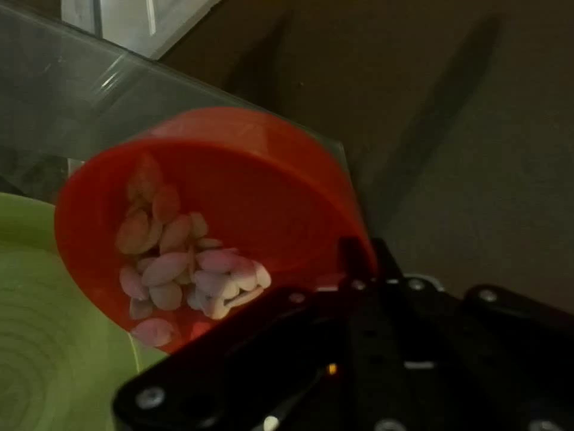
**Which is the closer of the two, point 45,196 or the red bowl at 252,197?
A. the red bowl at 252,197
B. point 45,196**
A

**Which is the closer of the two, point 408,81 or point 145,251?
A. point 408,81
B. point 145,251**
B

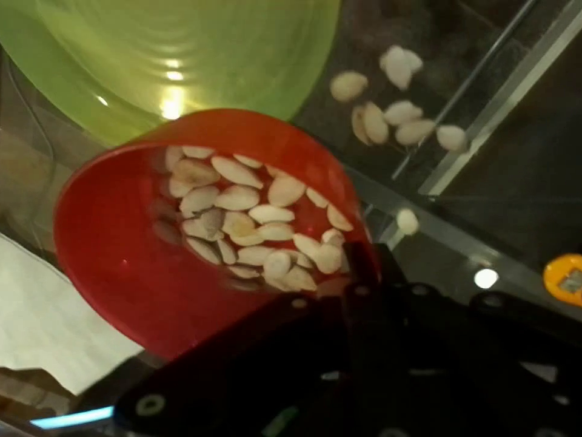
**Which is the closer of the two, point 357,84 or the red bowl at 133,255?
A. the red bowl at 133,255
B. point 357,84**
A

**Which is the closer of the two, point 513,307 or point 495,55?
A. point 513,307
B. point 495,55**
A

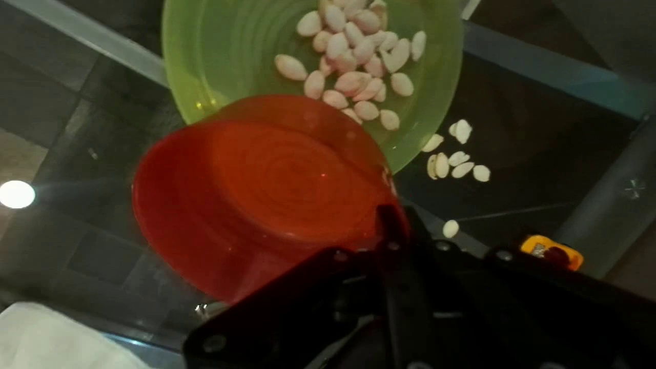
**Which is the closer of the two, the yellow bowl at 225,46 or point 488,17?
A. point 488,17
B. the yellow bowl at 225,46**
B

